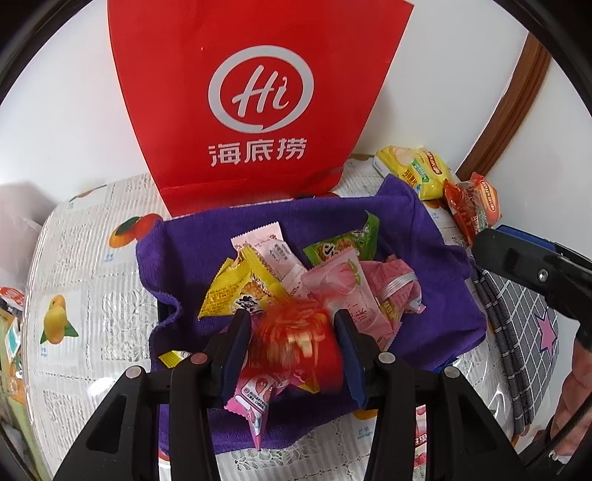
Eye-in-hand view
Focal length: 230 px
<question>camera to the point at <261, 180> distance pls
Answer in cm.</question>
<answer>24</answer>
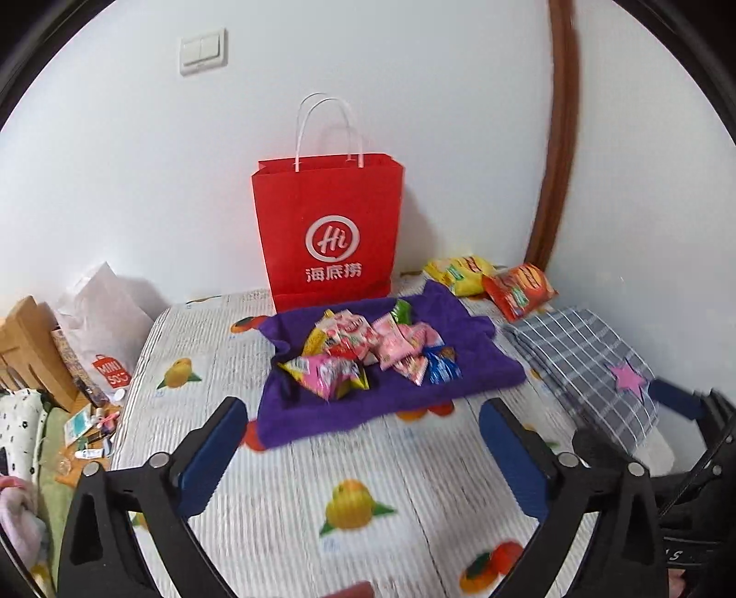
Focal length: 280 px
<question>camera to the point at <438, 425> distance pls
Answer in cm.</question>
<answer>34</answer>
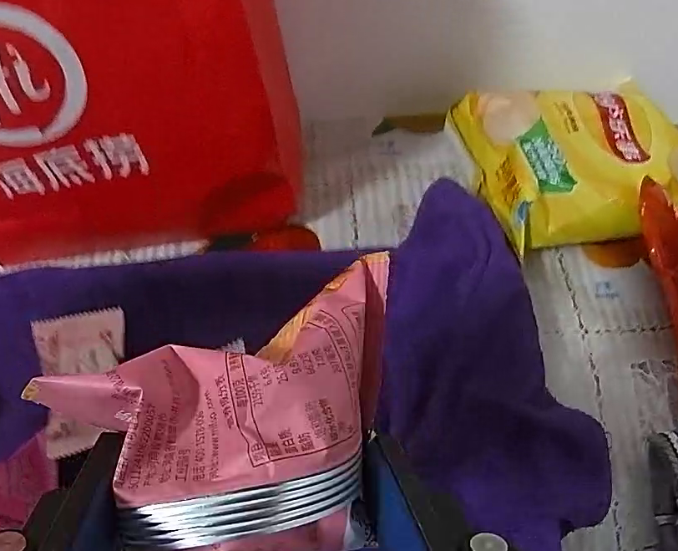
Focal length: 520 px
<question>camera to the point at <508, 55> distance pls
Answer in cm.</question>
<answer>33</answer>
